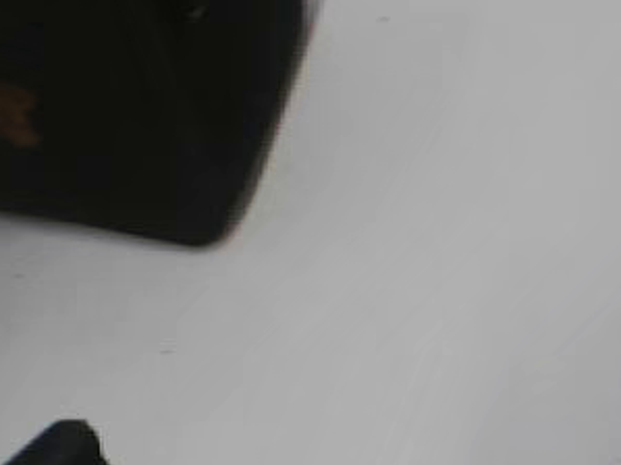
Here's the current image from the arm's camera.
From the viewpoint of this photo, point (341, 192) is 43.6 cm away.
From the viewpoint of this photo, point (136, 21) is 37.0 cm away.
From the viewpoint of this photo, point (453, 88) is 46.0 cm away.
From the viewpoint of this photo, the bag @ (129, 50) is 37.7 cm away.
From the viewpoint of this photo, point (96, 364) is 40.8 cm away.
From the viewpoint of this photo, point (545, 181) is 41.9 cm away.
